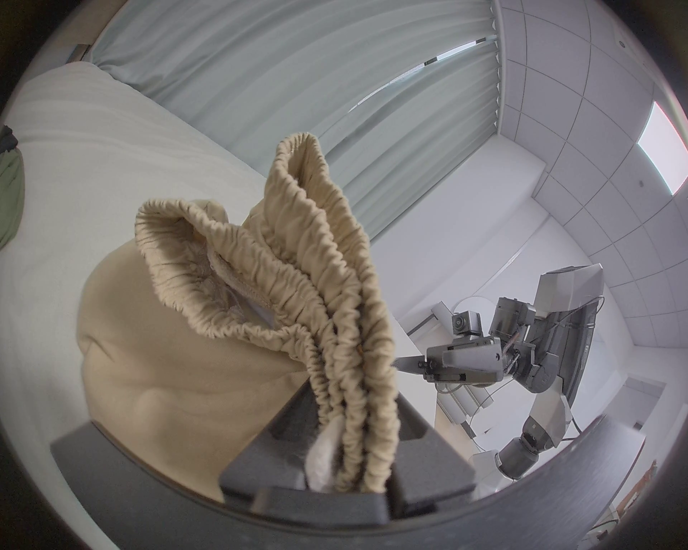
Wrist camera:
**camera to the surface at [250, 193] distance pls**
Roughly 608 millimeters.

**camera to the surface at [477, 272] distance pls**
Roughly 2182 millimeters.

**camera to the surface at [262, 161] distance pls**
Roughly 962 millimeters.

**camera to the surface at [260, 178] distance pls**
Roughly 893 millimeters.

**camera to the surface at [385, 278] distance pls**
Roughly 2051 millimeters.

**camera to the surface at [230, 148] distance pls**
Roughly 800 millimeters.

